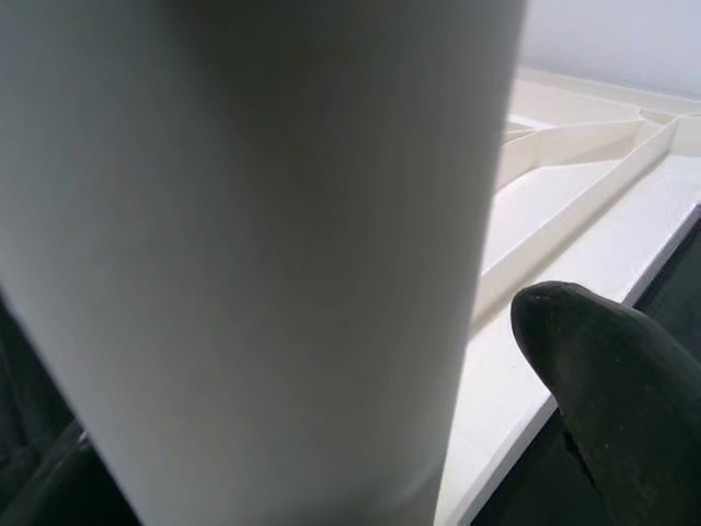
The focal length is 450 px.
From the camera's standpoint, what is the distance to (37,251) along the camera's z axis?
7.4cm

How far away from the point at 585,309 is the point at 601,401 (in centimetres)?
1.8

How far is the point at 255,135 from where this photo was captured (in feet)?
0.24

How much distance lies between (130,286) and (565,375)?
75mm

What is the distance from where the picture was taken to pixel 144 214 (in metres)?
0.07

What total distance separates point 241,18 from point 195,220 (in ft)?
0.11

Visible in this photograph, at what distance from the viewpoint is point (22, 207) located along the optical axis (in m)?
0.07

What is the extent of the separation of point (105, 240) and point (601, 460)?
0.277 feet

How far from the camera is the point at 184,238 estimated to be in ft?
0.22

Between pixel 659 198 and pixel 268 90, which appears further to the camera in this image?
pixel 659 198

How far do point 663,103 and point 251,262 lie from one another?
1.411 ft

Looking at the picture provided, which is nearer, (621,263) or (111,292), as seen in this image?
(111,292)

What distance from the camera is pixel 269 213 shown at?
0.237 ft

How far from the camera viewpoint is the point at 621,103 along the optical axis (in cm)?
38.2

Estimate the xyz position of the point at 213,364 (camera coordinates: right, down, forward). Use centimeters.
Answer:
(-2.1, 1.6, 6.6)

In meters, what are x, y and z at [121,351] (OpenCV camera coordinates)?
(-0.035, 0.015, 0.068)

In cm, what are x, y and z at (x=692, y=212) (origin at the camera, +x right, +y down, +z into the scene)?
(20.3, -2.7, 26.3)

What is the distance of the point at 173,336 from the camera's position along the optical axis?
0.217 ft

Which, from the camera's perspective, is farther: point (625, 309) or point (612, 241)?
point (612, 241)

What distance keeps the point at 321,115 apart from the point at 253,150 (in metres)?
0.02

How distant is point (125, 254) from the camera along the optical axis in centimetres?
6.7
